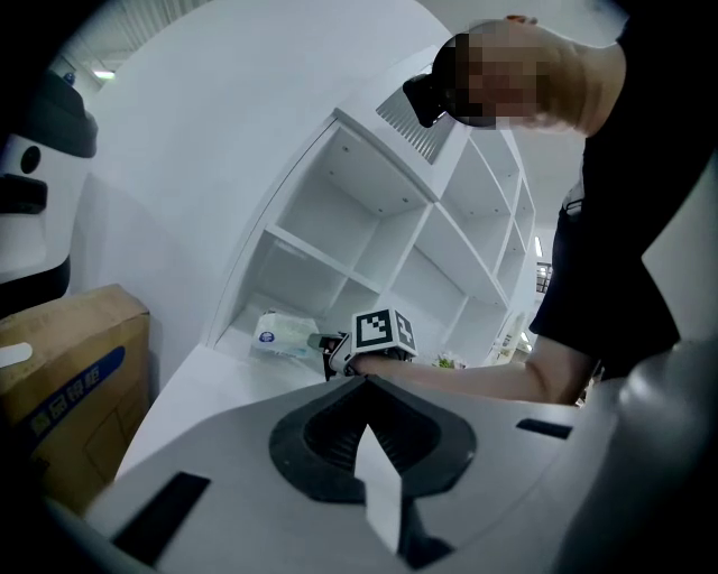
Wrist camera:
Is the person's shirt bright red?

No, it's black.

Which is farther from the spot the photo was taken from, the spot at (445, 159) or the spot at (395, 338)?

The spot at (445, 159).

Which is farther from the spot the photo was taken from, the pack located at (283, 333) or the spot at (445, 201)?

The spot at (445, 201).

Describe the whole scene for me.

A person in a black top, with a device strapped to their head, reaches toward a white shelving unit with mostly empty compartments. Near their hand are a white block with black square markers and a pale plastic package. A brown cardboard box stands on the left, and part of a grey and black device fills the bottom of the view.

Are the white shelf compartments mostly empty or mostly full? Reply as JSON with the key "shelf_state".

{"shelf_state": "mostly empty"}

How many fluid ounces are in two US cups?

Two US cups hold 16 US fluid ounces.

What's the range from the camera to the spot at (309, 355)? Roughly is fine.

About 33 cm.

So how far away from us is the spot at (404, 195) in this picture? Roughly is fine.

About 38 cm.

